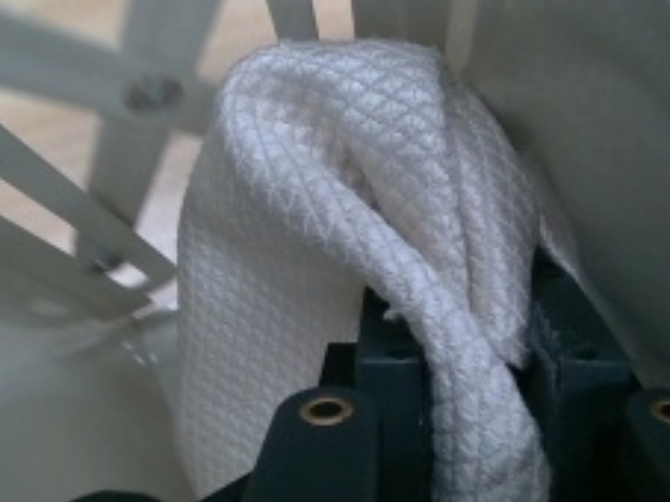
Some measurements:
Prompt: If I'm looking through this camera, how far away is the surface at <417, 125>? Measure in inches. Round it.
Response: 4 in, roughly.

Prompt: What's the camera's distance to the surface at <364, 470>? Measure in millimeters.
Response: It's 61 mm away.

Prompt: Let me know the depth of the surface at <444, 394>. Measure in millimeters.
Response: Roughly 79 mm from the viewpoint.

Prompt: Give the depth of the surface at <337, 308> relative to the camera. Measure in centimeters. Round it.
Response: 11 cm from the camera.

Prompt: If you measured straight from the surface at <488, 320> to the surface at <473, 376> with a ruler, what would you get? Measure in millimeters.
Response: Estimated: 10 mm.

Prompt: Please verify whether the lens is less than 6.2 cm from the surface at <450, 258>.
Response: No.

